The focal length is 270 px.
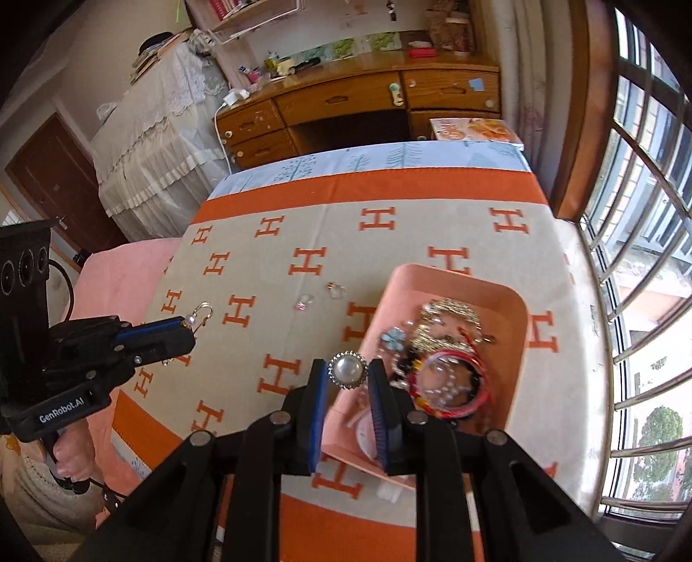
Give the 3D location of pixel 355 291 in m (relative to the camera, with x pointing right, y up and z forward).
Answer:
(0.010, 0.008, 0.292)

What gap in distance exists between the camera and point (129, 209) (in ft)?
4.54

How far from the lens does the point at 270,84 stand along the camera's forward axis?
0.92 metres

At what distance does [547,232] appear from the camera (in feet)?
0.84

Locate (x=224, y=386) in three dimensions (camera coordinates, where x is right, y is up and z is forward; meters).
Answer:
(-0.145, -0.105, 0.278)

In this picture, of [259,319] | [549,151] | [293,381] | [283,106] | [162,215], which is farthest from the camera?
[162,215]

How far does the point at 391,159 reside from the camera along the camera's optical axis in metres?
0.41

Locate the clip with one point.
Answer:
(199,316)

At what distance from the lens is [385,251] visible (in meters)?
0.31

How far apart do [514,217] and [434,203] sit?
0.11 meters

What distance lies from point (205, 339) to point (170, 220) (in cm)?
154.5

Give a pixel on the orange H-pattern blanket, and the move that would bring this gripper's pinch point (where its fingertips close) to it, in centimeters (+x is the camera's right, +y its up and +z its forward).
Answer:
[268,268], offset (-10.7, 7.7, 22.0)

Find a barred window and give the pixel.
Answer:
[639,260]

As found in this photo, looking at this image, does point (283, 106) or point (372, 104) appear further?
point (283, 106)

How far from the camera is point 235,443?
7.1 cm

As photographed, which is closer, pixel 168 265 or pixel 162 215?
pixel 168 265

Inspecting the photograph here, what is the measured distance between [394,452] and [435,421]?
0.02m

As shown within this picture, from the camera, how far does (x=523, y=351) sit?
0.555ft

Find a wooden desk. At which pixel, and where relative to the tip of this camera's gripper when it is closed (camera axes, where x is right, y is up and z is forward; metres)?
(358, 108), offset (0.043, 0.728, 0.657)

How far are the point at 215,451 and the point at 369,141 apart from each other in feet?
3.73

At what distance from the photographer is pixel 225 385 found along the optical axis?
0.28m

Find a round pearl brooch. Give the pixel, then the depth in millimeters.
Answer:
(346,370), 123 millimeters
